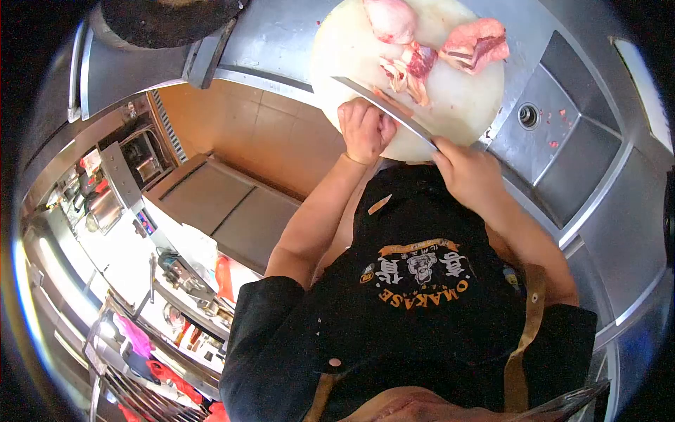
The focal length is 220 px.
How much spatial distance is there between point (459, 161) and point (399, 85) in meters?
0.187

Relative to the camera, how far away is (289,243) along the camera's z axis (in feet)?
1.196

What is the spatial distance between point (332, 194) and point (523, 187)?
75.6cm

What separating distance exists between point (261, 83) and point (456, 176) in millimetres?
488

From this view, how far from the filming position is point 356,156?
0.387 meters

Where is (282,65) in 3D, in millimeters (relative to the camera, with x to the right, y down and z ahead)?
(-164, -370, 401)

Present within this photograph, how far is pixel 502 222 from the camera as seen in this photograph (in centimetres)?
26.1

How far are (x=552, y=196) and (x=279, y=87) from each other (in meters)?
1.081

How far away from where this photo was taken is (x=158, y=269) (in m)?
1.800

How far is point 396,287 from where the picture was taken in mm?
255

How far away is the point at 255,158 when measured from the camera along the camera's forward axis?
1341mm

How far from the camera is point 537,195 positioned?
0.632m

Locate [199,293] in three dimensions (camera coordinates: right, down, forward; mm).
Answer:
(-2097, 1020, 2338)

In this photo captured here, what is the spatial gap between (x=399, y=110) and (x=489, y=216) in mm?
234

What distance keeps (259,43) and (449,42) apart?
440 millimetres

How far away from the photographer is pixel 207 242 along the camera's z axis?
1.041 metres

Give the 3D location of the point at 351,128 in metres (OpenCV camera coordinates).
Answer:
(0.001, -0.158, 0.354)

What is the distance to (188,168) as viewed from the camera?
121.2cm
